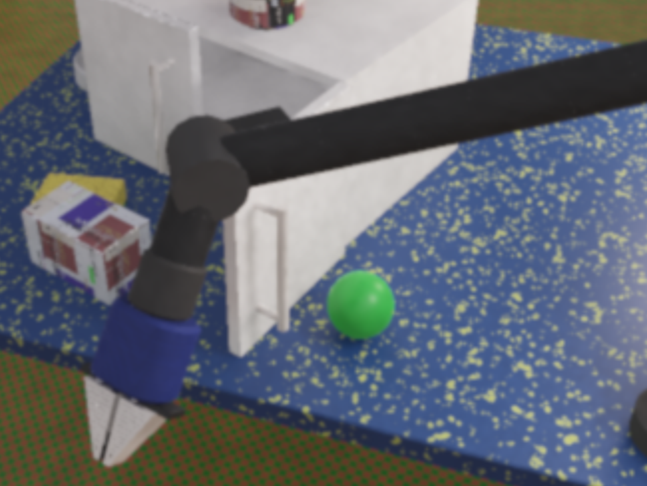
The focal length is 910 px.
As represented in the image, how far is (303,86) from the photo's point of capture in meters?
1.30

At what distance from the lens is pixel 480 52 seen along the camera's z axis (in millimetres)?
1412

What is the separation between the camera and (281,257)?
0.82 m

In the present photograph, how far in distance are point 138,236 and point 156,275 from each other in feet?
1.02

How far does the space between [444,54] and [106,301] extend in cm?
47.7

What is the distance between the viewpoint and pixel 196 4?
40.24 inches

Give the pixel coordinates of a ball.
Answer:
[361, 305]

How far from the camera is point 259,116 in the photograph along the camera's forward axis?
117.5cm

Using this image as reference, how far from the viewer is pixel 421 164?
112.7 cm

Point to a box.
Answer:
(86,240)

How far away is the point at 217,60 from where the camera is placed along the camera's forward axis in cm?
133.4

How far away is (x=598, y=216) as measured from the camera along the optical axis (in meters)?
1.10

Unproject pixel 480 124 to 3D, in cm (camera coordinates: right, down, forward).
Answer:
(10.6, -8.1, 61.3)

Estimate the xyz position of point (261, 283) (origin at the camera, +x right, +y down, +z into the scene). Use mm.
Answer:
(-60, 39, 882)
